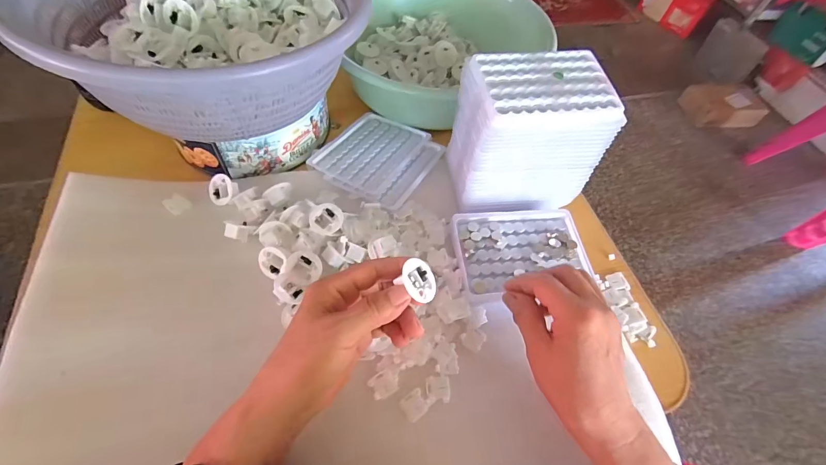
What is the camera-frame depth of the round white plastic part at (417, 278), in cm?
28.2
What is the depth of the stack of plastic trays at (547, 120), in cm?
39.3
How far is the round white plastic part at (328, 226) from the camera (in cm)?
38.2
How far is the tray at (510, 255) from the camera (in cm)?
38.4
